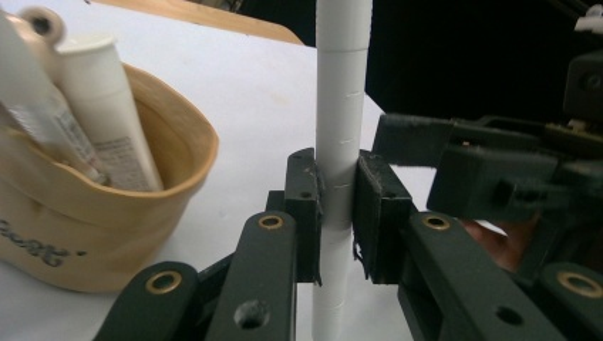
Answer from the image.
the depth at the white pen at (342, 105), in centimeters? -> Approx. 8.5 centimetres
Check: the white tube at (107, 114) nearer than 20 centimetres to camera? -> Yes
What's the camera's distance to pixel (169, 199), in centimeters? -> Approx. 10.8 centimetres
